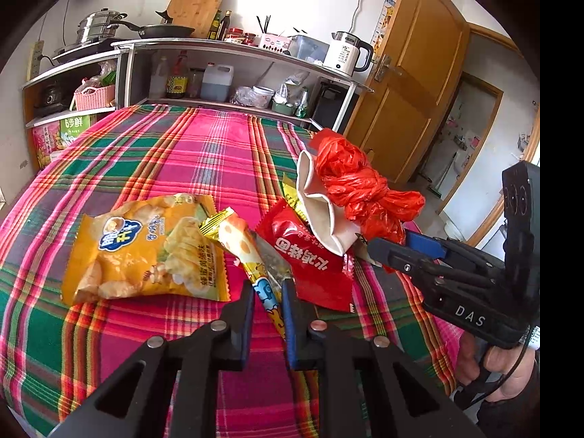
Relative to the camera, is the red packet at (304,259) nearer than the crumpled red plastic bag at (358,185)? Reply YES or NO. NO
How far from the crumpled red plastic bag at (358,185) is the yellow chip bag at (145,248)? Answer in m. The distance from the yellow chip bag at (145,248) to the crumpled red plastic bag at (358,185) is 0.147 metres.
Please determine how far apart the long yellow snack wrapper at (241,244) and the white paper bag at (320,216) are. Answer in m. The 3D distance between the long yellow snack wrapper at (241,244) and the white paper bag at (320,216) comes to 0.071 metres.
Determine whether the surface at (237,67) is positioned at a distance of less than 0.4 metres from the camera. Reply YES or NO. NO
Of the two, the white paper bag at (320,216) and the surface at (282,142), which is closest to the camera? Comparing the white paper bag at (320,216) and the surface at (282,142), the smaller distance from the camera belongs to the white paper bag at (320,216).
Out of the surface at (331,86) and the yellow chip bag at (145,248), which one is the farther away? In terms of distance to the camera, between the surface at (331,86) and the yellow chip bag at (145,248) the larger belongs to the surface at (331,86).
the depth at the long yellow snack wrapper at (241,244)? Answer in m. Seen from the camera, the long yellow snack wrapper at (241,244) lies at a depth of 0.115 metres.
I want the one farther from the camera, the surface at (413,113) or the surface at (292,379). For the surface at (413,113) versus the surface at (292,379), the deeper object is the surface at (413,113).
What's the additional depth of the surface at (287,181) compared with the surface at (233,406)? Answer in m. From the camera, the surface at (287,181) is more distant than the surface at (233,406) by 0.099 metres.
